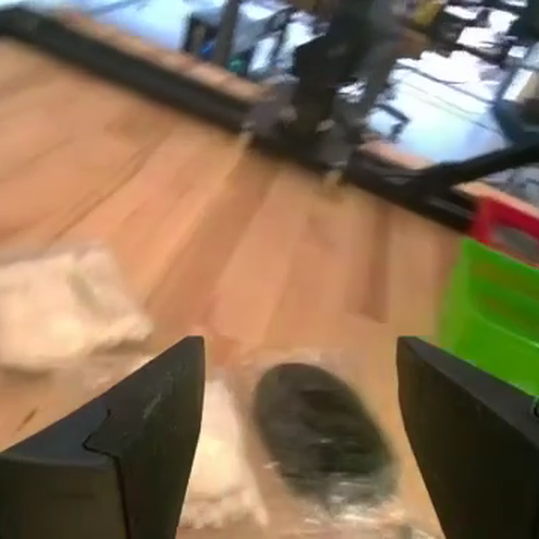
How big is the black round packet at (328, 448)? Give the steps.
Actual size ≈ 9.0 cm
Endpoints: (284, 365), (357, 504)
Size in pixels = √((357 − 284)² + (504 − 365)²) = 157 px
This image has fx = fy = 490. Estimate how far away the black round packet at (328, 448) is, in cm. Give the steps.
Distance = focal length × actual size ÷ size in pixels = 490 × 9.0 ÷ 157 = 28.1 cm
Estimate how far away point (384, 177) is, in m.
0.549
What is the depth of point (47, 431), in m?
0.063
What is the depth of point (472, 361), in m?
0.353
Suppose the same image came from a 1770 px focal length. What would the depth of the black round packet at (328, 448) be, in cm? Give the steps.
Distance = focal length × actual size ÷ size in pixels = 1770 × 9.0 ÷ 157 = 101.5 cm
